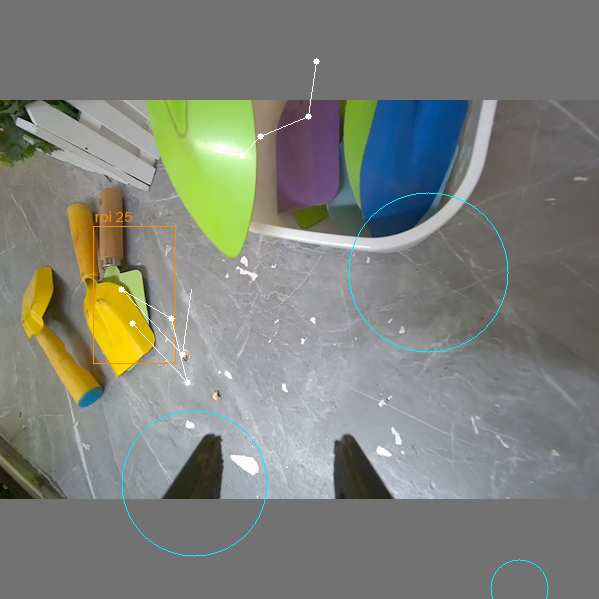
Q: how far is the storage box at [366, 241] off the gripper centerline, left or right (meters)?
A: Maybe 0.050 m right.
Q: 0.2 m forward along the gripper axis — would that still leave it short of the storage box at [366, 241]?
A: no
